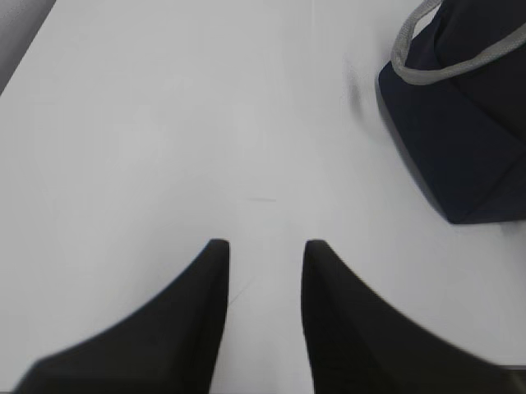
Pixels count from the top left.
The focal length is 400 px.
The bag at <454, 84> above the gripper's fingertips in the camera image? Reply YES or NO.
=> YES.
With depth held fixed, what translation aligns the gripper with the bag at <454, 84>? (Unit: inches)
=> The alignment correction needed for the bag at <454, 84> in the tool frame is 6.8 inches to the right and 0.9 inches up.
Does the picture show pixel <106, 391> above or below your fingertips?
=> In the picture, pixel <106, 391> is below the fingertips.
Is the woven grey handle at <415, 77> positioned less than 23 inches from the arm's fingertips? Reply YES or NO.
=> YES
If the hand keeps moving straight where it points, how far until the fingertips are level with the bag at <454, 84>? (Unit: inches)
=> Along the tool axis, the bag at <454, 84> sits beyond the tool tip by 11.1 inches.
